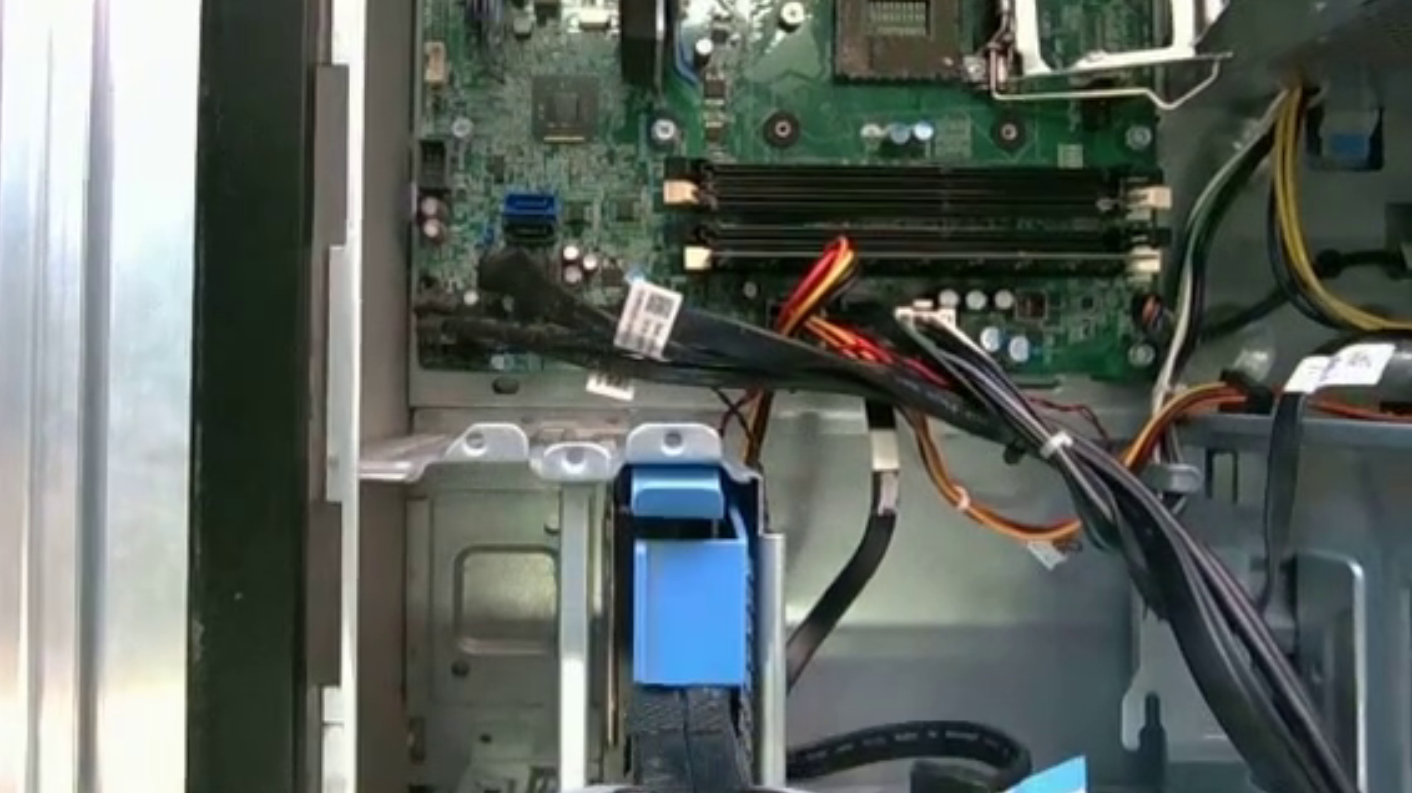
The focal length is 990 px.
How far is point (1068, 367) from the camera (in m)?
0.325
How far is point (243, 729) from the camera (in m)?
0.163
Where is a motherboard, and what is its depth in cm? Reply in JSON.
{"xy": [749, 16], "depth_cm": 32.8}
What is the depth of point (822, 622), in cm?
29.6
